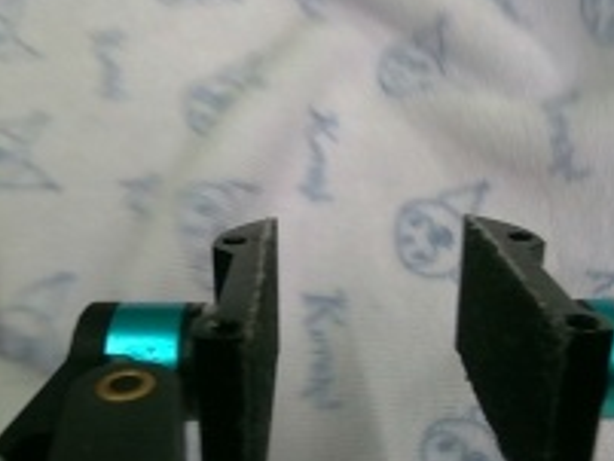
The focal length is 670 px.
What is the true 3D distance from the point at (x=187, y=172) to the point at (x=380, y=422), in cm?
7.7 cm

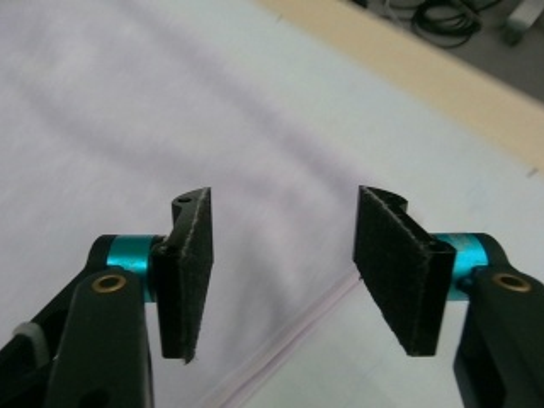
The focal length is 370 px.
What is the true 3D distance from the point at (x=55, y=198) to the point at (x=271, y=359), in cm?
14.6 cm

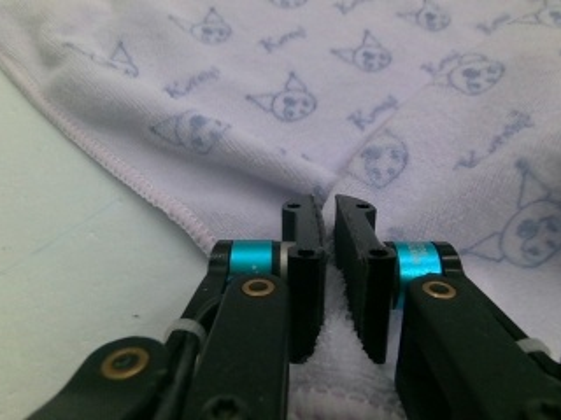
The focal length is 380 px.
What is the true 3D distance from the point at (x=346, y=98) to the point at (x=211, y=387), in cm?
14.8 cm

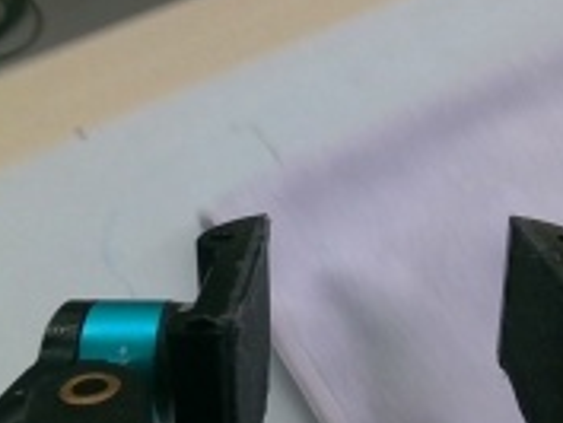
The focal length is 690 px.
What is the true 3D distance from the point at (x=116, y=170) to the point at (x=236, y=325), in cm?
19.2 cm

